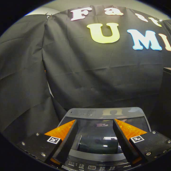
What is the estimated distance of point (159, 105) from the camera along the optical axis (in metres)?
0.582

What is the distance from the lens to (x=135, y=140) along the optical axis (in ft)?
0.166

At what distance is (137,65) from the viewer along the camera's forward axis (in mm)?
583

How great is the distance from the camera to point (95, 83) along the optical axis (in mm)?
704

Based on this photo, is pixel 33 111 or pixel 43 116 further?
pixel 43 116

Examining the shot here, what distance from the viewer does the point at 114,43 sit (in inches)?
22.99

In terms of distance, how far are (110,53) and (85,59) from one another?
229mm

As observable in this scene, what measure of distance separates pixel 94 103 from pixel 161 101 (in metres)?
0.827

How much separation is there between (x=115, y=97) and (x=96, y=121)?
518mm

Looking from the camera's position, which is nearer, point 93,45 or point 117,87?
point 93,45

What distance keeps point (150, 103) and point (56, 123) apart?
3.433ft

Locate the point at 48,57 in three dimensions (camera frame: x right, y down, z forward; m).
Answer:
(-0.340, -0.286, 0.597)

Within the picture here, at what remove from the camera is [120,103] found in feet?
2.391

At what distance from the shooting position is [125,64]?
61.3 cm

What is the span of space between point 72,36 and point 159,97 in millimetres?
1194

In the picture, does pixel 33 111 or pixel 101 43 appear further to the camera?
pixel 101 43

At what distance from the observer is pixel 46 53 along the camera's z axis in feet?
1.922

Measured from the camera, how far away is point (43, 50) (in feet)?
1.884

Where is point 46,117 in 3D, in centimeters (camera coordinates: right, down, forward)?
(-35.2, 30.5, 56.9)

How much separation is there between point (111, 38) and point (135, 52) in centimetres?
27.4

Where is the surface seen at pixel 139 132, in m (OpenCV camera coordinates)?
(0.075, 0.077, 0.071)
